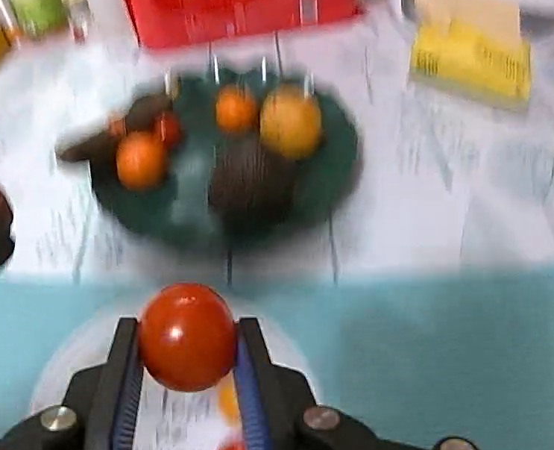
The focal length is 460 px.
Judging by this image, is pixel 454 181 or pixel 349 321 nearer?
pixel 349 321

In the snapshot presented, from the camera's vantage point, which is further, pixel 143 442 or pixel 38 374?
pixel 38 374

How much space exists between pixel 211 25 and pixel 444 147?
30.3cm

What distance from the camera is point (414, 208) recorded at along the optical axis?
0.371 m

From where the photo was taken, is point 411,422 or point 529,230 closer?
point 411,422

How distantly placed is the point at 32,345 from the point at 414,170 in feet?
1.159

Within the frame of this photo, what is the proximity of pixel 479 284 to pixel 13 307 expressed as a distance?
373mm

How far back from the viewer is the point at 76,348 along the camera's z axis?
12.03 inches

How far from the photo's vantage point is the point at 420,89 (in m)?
0.465

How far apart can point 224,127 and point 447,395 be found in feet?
0.974

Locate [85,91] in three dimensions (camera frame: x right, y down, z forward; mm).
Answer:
(-228, -164, 501)

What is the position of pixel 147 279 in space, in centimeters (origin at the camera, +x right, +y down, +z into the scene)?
(-9.9, 4.3, 34.1)

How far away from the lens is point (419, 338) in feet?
1.000

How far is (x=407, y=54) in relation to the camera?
50.7 cm

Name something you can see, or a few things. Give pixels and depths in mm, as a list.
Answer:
- red tomato (186,335): 107 mm

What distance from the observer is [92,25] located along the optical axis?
0.587 m

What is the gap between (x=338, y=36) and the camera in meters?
0.537

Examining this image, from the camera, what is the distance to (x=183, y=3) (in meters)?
0.470
